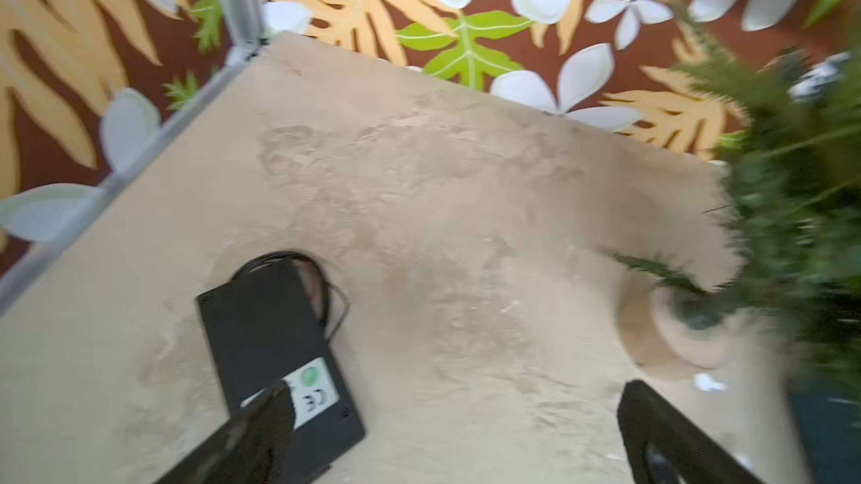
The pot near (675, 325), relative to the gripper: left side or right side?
right

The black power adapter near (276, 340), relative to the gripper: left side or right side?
left

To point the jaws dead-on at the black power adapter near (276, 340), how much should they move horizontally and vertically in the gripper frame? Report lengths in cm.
left: 12.9, down: 9.5

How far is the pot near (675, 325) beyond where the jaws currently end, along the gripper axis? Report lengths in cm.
14.9

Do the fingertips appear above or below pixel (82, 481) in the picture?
above

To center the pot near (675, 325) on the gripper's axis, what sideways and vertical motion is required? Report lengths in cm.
right: 18.4, down: 11.9

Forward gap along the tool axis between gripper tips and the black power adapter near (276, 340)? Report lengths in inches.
4.4

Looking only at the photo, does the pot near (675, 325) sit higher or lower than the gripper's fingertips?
higher

